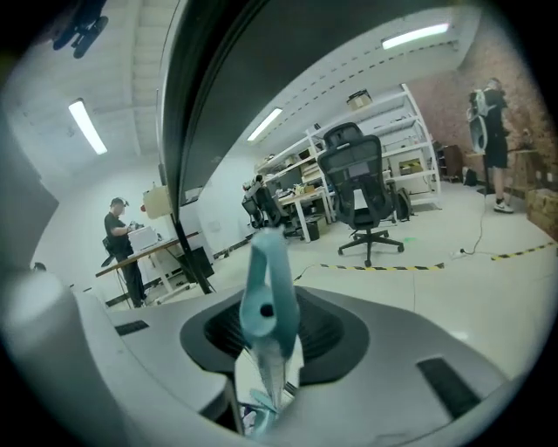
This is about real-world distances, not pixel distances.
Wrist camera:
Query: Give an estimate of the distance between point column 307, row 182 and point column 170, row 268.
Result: 3.25 m
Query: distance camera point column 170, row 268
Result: 2.09 m
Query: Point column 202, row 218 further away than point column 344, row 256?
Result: yes
